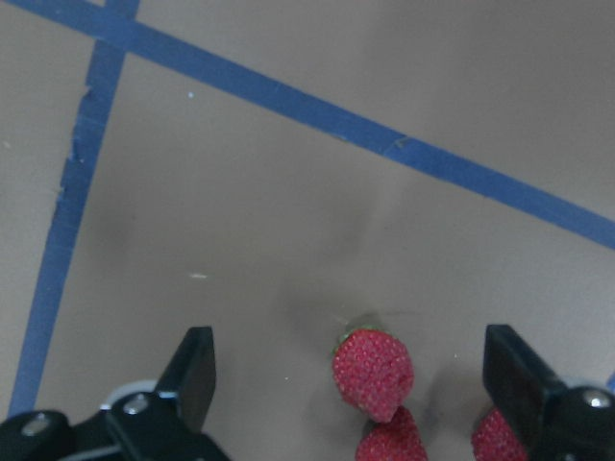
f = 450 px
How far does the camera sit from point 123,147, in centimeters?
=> 15.4cm.
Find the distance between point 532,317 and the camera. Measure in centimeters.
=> 18.5cm.
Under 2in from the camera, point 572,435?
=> No.
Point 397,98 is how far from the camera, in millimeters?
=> 152mm.
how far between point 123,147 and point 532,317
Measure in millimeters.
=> 171mm.
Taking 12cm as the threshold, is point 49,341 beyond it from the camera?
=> Yes.
